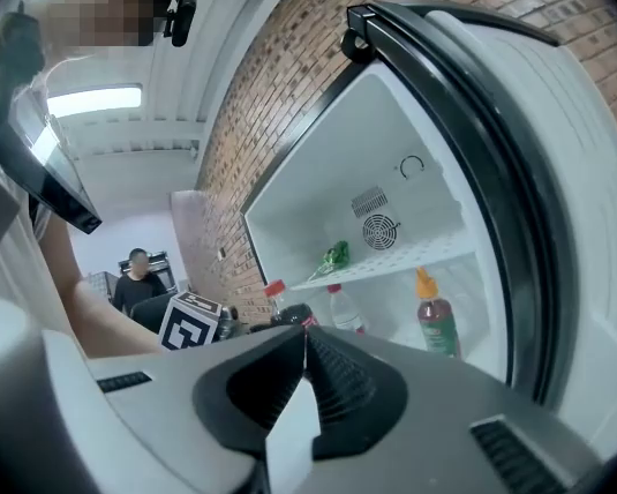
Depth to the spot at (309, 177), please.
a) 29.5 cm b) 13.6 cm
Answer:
a
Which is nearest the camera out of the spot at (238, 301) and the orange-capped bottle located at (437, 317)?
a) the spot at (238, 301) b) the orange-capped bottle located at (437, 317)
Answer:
b
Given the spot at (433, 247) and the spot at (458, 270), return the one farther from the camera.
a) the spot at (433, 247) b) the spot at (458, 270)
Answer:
b
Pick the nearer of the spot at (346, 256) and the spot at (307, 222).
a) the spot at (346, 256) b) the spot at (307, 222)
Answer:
a
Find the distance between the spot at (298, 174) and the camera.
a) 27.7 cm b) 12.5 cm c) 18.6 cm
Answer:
a
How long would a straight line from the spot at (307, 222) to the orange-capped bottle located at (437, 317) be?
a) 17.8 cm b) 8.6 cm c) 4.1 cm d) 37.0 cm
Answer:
d
